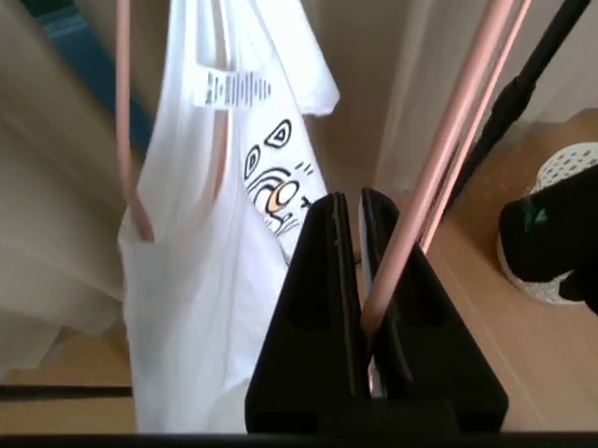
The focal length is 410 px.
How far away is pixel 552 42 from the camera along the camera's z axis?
0.360m

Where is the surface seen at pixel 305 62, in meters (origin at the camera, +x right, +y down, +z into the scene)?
(0.009, -0.196, 0.493)

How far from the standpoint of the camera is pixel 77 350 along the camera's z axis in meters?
1.214

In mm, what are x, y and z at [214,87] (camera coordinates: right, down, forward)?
(-45, -74, 222)

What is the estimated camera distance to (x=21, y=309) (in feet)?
2.787

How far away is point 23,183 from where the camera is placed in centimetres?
53.9

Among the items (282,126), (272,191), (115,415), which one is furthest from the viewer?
(115,415)

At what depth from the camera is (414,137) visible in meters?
1.006

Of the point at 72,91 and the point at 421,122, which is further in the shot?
the point at 421,122

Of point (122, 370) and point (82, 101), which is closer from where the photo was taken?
point (82, 101)

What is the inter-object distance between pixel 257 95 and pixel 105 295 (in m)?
0.887

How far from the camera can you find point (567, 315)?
1.132 meters

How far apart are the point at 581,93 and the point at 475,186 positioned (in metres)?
0.415

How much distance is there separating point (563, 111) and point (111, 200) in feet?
4.472

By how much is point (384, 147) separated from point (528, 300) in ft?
2.262

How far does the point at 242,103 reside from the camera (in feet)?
0.731

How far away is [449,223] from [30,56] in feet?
3.782

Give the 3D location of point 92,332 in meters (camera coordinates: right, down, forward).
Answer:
(-0.585, 0.310, 1.188)

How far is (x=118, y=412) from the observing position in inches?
45.05

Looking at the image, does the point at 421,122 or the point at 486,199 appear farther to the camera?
the point at 486,199

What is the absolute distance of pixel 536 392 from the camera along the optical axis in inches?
41.86

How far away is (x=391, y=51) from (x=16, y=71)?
47.0 centimetres

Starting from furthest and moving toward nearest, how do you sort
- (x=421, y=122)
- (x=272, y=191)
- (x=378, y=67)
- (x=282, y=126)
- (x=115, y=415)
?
(x=115, y=415) → (x=421, y=122) → (x=378, y=67) → (x=272, y=191) → (x=282, y=126)
